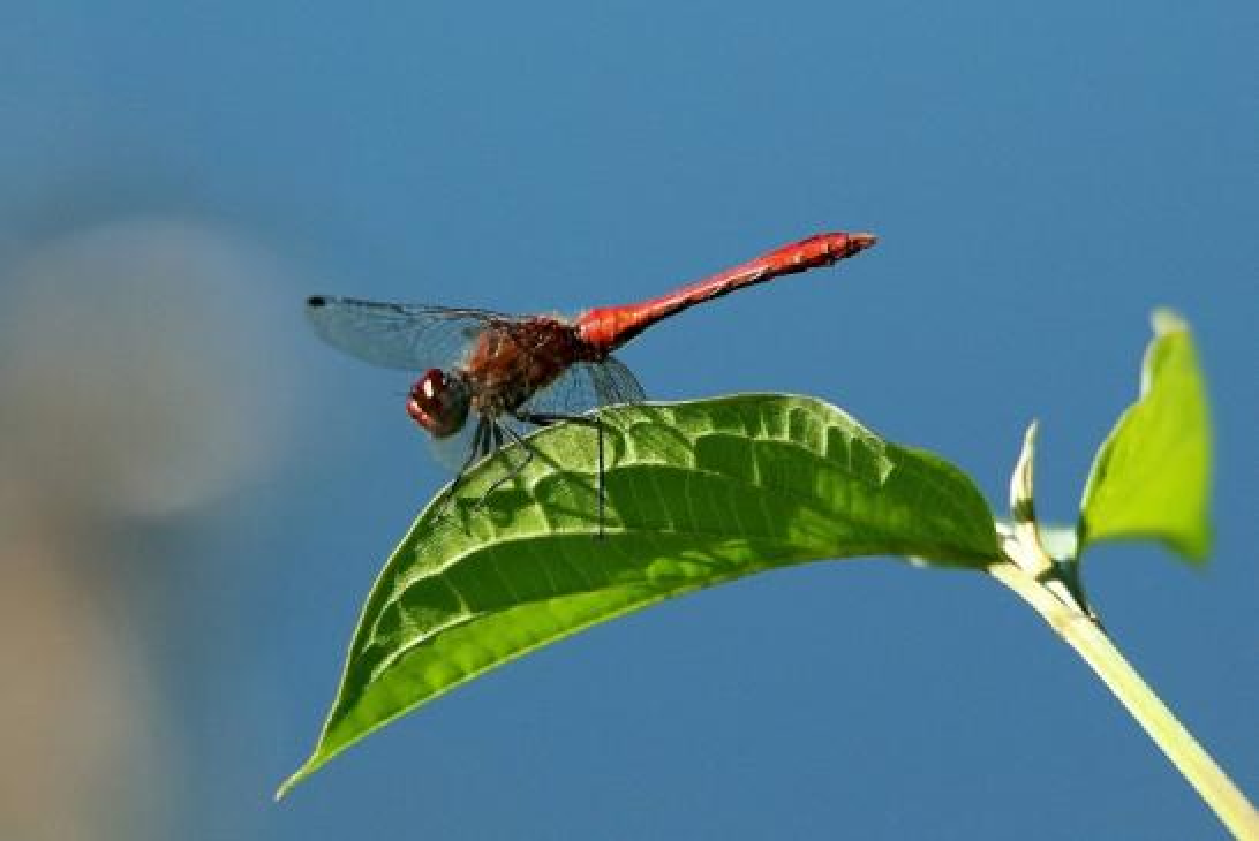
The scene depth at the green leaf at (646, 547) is 16.0 centimetres.
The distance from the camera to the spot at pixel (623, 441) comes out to 15.8 centimetres.
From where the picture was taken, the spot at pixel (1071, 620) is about 15.0 centimetres away.
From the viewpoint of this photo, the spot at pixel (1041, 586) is 15.4 centimetres away.
